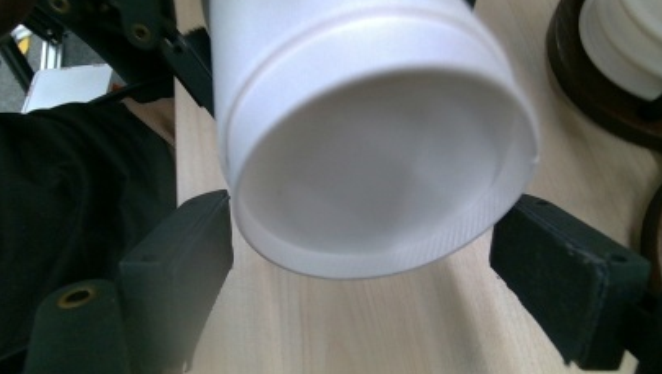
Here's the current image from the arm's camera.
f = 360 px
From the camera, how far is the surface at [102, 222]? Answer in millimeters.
Approx. 228 millimeters.
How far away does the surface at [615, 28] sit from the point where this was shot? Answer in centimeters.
Approx. 13.4 centimeters.
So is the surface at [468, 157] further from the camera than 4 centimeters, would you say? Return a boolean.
True
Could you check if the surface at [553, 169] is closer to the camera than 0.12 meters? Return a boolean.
False
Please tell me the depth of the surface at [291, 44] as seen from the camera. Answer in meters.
Approx. 0.055 meters.
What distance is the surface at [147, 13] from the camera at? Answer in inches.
Approx. 3.4 inches.
